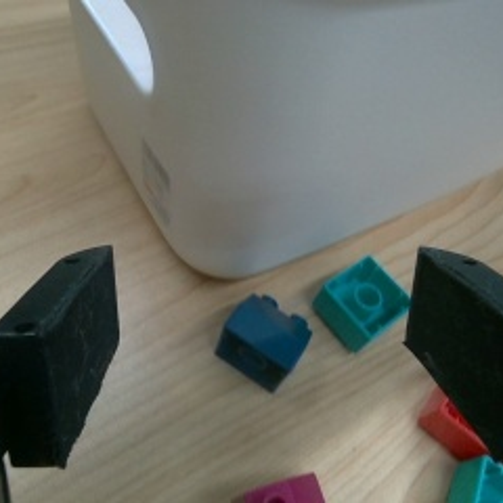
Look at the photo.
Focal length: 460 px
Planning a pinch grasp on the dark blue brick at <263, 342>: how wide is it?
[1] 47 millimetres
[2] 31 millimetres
[2]
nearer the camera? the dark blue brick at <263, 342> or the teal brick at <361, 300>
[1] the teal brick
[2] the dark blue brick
[2]
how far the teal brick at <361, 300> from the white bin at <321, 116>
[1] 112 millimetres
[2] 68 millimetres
[1]
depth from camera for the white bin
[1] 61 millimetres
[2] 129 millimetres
[2]
